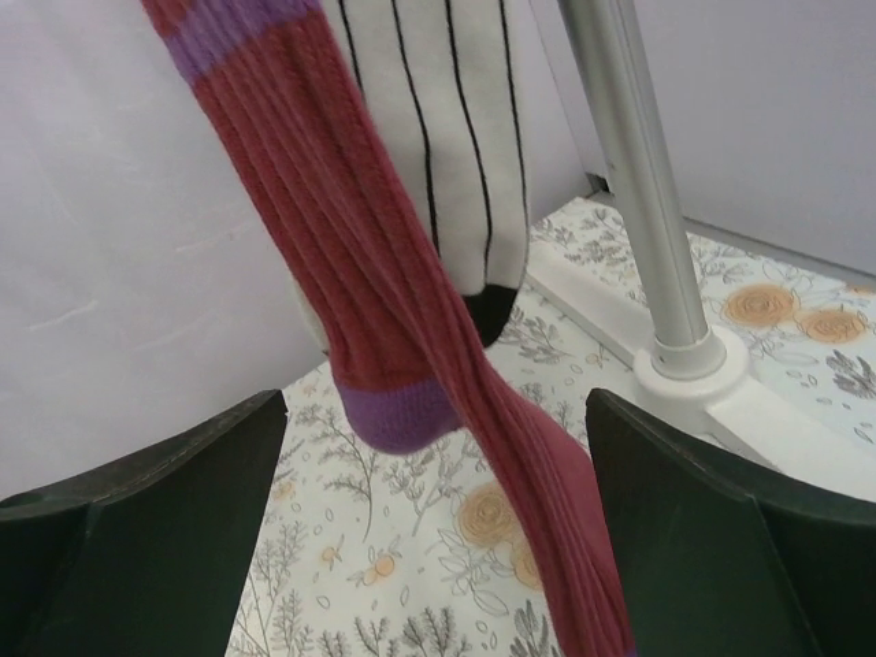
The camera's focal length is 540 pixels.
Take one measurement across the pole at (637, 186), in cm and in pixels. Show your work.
Actual size: about 2.3 cm
Edges: (614, 192), (673, 177)
Size in pixels = sqrt((673 - 614)^2 + (192 - 177)^2) = 61 px
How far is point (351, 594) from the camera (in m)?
0.290
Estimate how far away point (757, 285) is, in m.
0.334
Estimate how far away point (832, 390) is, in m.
0.260
